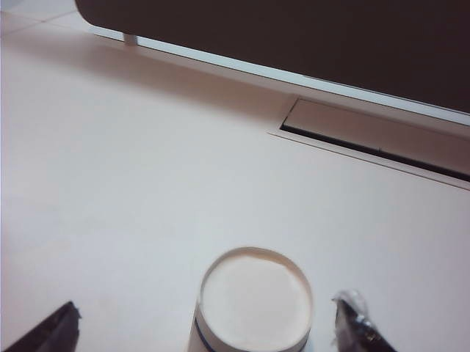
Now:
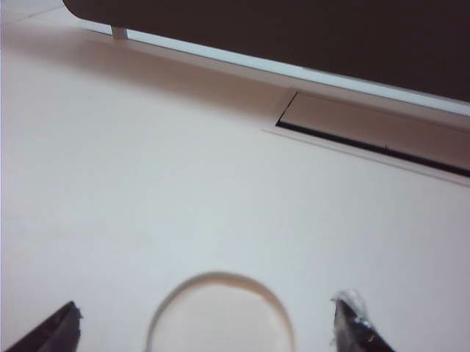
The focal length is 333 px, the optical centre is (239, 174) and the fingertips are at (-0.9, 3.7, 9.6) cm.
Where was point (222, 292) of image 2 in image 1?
[250, 264]
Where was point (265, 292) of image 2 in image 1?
[289, 263]
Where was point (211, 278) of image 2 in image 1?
[238, 252]
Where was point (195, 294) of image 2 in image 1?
[224, 270]
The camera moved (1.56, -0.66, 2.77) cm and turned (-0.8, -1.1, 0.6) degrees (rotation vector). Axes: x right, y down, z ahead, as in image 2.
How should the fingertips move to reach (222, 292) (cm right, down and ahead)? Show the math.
Match in image 1: (250, 264)
Lens distortion: small
With the camera's turn undone = (250, 264) rotated by (0.8, 1.1, -0.6) degrees = (257, 259)
Parallax in x = 257 - 222 = 35 px
Pixels from centre = 257 - 239 = 18 px
Depth = (focal length × move right - pixels from centre × move ahead) / parallax = (333 × 1.56 - 18 × 2.77) / 35 = (519.48 - 49.86) / 35 = 469.62 / 35 = 13.4 cm
Right of the camera = (x - centre x) × depth / focal length = (222 - 239) × 13.4 / 333 = -0.7 cm
Down from the camera = (y - centre y) × depth / focal length = (292 - 174) × 13.4 / 333 = 4.7 cm
Offset = (right, down, depth) - fingertips = (-0.7, 4.7, 13.4) - (-0.9, 3.7, 9.6) = (0.2, 1.0, 3.8) cm
Is that point where the fingertips would close? no
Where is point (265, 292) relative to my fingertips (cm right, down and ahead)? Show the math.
Match in image 1: (289, 263)
Lens distortion: small
With the camera's turn undone = (289, 263) rotated by (0.8, 1.1, -0.6) degrees = (296, 258)
Parallax in y = 258 - 292 = -34 px
Pixels from centre = 258 - 174 = 84 px
Depth = (focal length × move down - pixels from centre × move ahead) / parallax = (333 × (-0.66) - 84 × 2.77) / (-34) = (-219.78 - 232.68) / (-34) = -452.46 / (-34) = 13.3 cm
Right of the camera = (x - centre x) × depth / focal length = (265 - 239) × 13.3 / 333 = 1.0 cm
Down from the camera = (y - centre y) × depth / focal length = (292 - 174) × 13.3 / 333 = 4.7 cm
Offset = (right, down, depth) - fingertips = (1.0, 4.7, 13.3) - (-0.9, 3.7, 9.6) = (1.9, 1.0, 3.7) cm
Is that point where the fingertips would close? no
